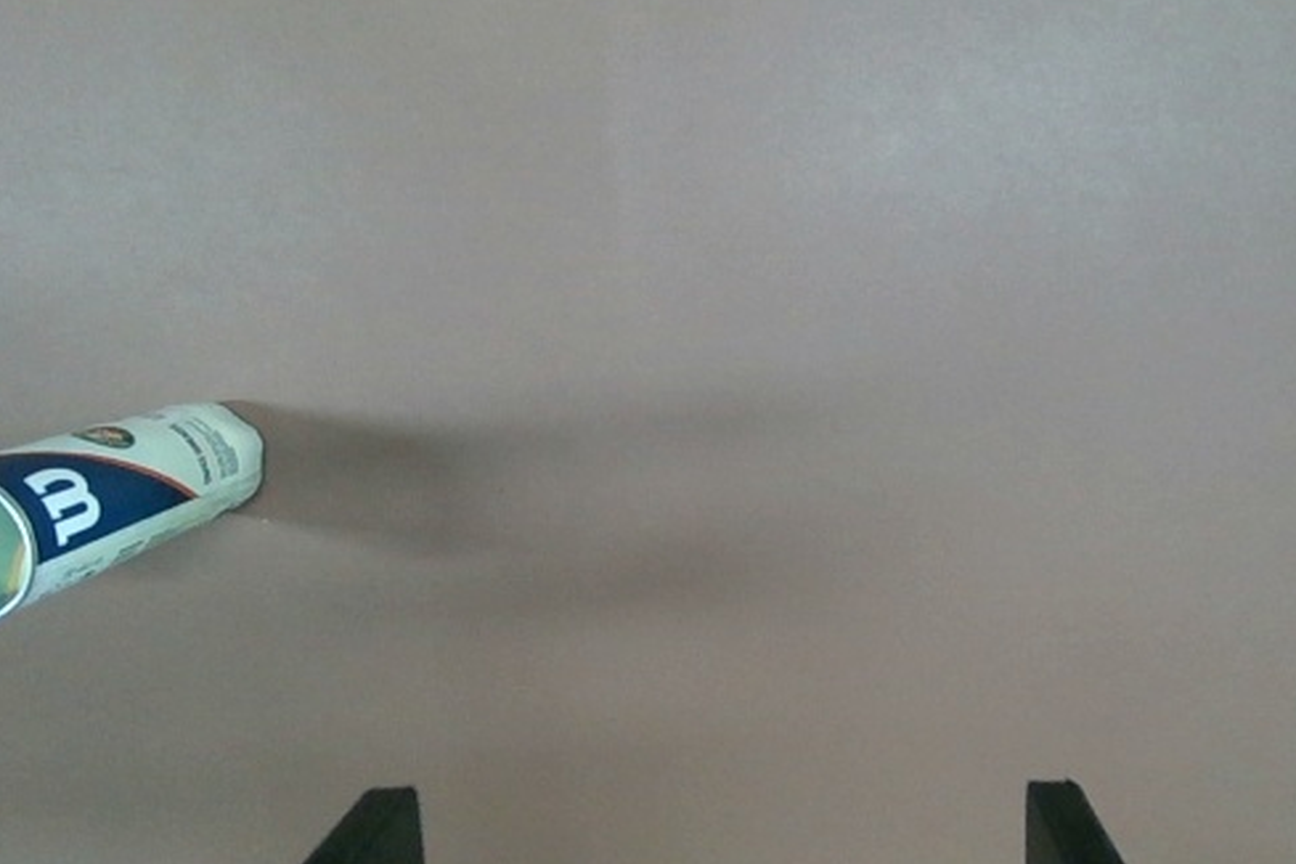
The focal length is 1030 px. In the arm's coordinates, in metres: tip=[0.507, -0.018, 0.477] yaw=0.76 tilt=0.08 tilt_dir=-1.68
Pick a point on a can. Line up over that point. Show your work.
Can: pixel (41, 515)
Where the gripper would land: (817, 393)
Offset right in the picture ≈ -0.349 m
Offset up in the picture ≈ -0.027 m
Picture right, in the arm's axes = (cos(yaw), sin(yaw)) = (cos(0.76), sin(0.76)) = (0.725, 0.689)
Picture up, in the arm's axes = (-sin(yaw), cos(yaw)) = (-0.689, 0.725)
Move = offset right * picture right + offset up * picture up = -0.349 * (0.725, 0.689) + (-0.027) * (-0.689, 0.725) = (-0.234, -0.260) m
Target = tip + move = (0.507, -0.018) + (-0.234, -0.260) = (0.273, -0.278) m
Distance to move = sqrt((-0.234)^2 + (-0.260)^2) = 0.350 m
Lined up before the move (within 0.02 m)? 0.350 >= 0.02, so no
